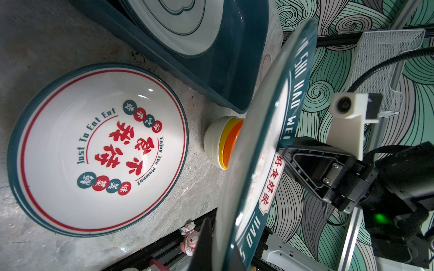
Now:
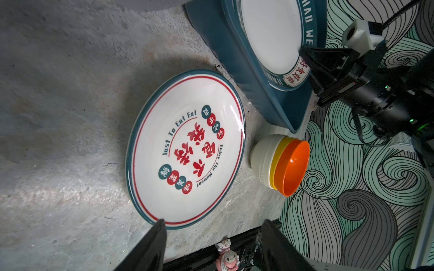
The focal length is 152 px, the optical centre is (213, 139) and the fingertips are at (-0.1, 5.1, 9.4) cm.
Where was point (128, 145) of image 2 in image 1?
[7, 167]
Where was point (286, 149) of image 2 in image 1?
[231, 132]
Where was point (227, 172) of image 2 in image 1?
[173, 163]
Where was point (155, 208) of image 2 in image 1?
[79, 220]
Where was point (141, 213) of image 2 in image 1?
[57, 231]
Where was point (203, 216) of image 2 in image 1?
[149, 211]
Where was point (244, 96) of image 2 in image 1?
[181, 82]
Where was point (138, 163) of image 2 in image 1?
[34, 182]
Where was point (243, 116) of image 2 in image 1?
[179, 105]
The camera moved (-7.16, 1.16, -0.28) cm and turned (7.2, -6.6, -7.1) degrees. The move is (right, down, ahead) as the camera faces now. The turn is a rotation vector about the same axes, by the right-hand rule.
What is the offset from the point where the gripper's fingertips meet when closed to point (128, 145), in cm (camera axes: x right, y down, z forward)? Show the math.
In image 1: (7, 167)
Lens distortion: small
Without the rotation = (7, 167) rotated by (-7.2, 6.6, 7.1) degrees = (44, 160)
Parallax in x = 44 − 128 = -84 px
Pixels from centre = 44 − 213 = -169 px
Depth = (focal length × move right − pixels from centre × move ahead) ÷ parallax = (152 × (-7.16) − (-169) × (-0.28)) ÷ (-84) = (-1088.32 − 47.32) ÷ (-84) = -1135.64 ÷ (-84) = 13.5 cm
Right of the camera = (x − centre x) × depth ÷ focal length = (128 − 213) × 13.5 ÷ 152 = -7.5 cm
Down from the camera = (y − centre y) × depth ÷ focal length = (145 − 139) × 13.5 ÷ 152 = 0.5 cm
Offset = (right, down, depth) − fingertips = (-7.5, 0.5, 13.5) − (-0.1, 5.1, 9.4) = (-7.4, -4.6, 4.1) cm
Is that point where the fingertips would close? no
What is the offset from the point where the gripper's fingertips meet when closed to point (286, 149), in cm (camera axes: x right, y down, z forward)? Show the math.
In image 1: (231, 132)
Lens distortion: small
Without the rotation = (231, 132) rotated by (-7.2, 6.6, 7.1) degrees = (249, 155)
Parallax in x = 249 − 286 = -37 px
Pixels from centre = 249 − 213 = 36 px
Depth = (focal length × move right − pixels from centre × move ahead) ÷ parallax = (152 × (-7.16) − 36 × (-0.28)) ÷ (-37) = (-1088.32 − (-10.08)) ÷ (-37) = -1078.24 ÷ (-37) = 29.1 cm
Right of the camera = (x − centre x) × depth ÷ focal length = (286 − 213) × 29.1 ÷ 152 = 14.0 cm
Down from the camera = (y − centre y) × depth ÷ focal length = (149 − 139) × 29.1 ÷ 152 = 1.9 cm
Offset = (right, down, depth) − fingertips = (14.0, 1.9, 29.1) − (-0.1, 5.1, 9.4) = (14.1, -3.2, 19.7) cm
Is that point where the fingertips would close? no
